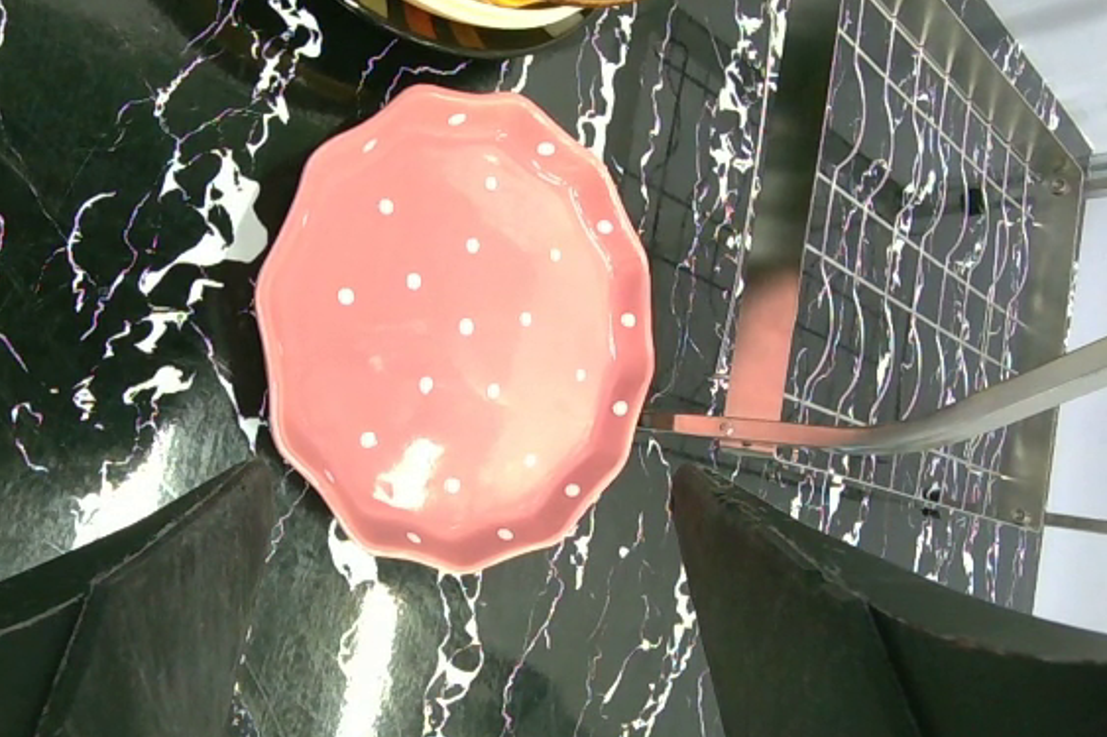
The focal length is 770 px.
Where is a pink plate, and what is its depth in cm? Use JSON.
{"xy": [455, 282], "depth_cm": 32.1}
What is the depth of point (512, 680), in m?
0.361
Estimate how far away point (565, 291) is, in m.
0.356
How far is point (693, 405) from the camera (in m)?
0.433
